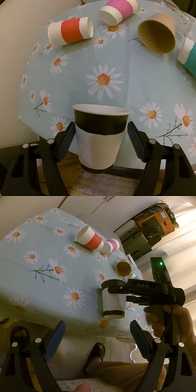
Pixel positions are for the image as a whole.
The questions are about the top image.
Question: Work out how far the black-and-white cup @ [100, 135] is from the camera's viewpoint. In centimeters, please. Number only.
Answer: 8.4

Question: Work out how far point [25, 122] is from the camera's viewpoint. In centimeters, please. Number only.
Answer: 22.9

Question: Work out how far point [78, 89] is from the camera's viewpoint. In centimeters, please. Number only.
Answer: 17.5

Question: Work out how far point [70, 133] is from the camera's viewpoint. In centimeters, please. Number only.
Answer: 9.3

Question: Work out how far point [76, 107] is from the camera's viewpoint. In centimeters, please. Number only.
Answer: 9.5

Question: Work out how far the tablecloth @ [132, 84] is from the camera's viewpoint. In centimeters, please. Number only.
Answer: 14.4

